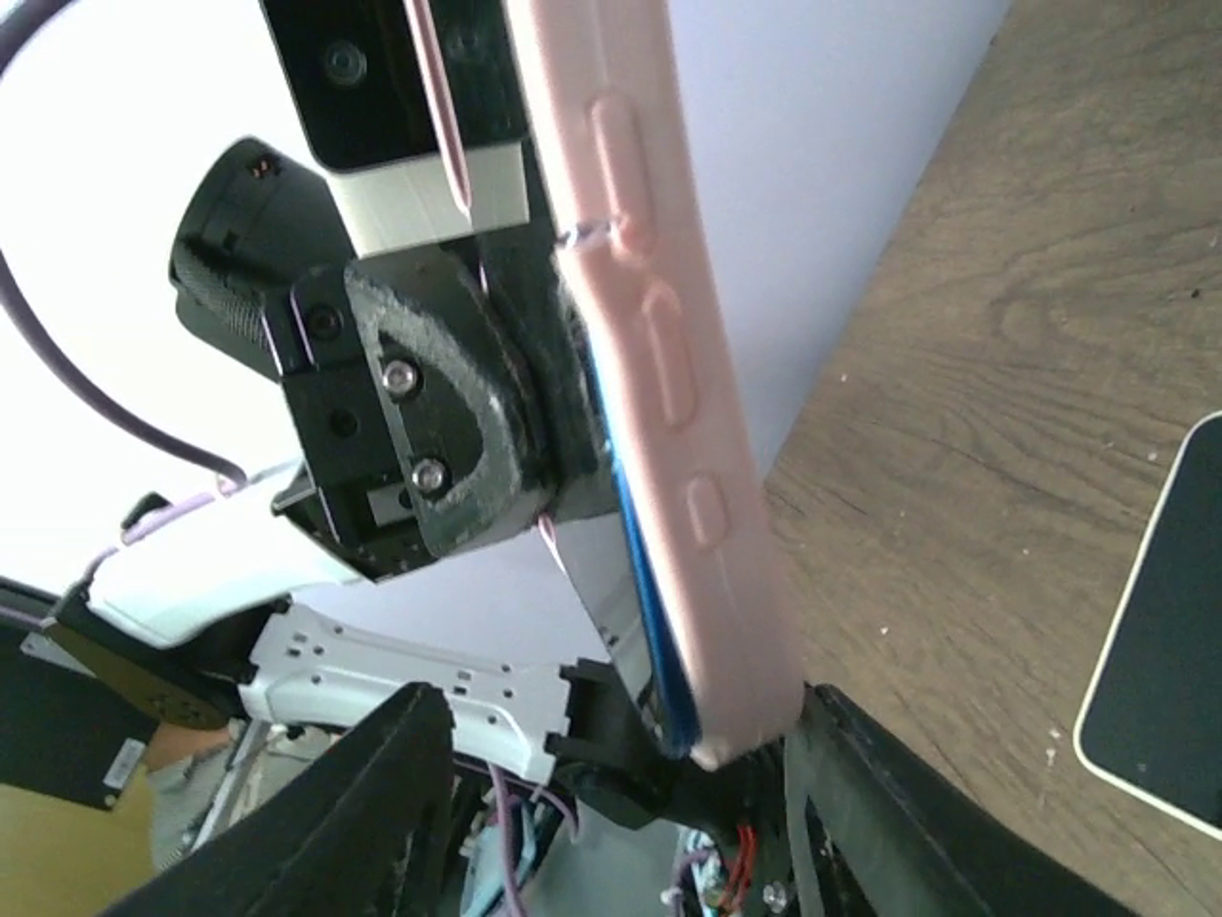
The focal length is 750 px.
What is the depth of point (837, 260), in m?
0.740
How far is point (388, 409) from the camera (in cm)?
15.9
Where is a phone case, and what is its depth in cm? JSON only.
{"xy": [596, 58], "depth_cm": 5.3}
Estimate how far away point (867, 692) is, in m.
0.444
